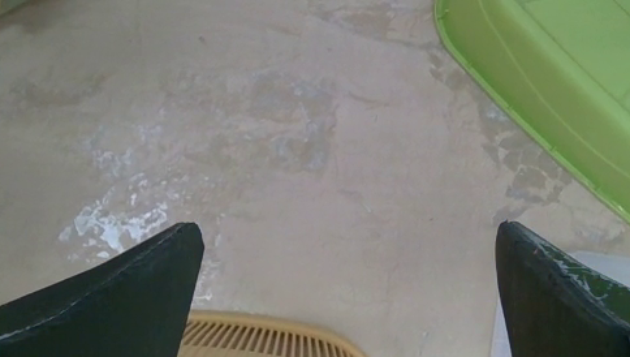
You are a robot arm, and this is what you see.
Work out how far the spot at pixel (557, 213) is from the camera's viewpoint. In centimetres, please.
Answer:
46.2 centimetres
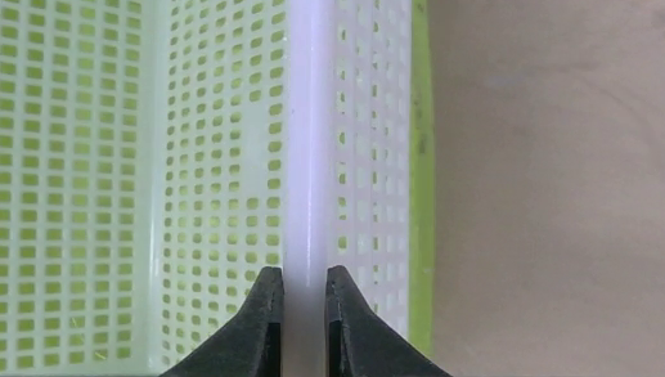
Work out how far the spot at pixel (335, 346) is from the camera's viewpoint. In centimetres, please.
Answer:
8.9 centimetres
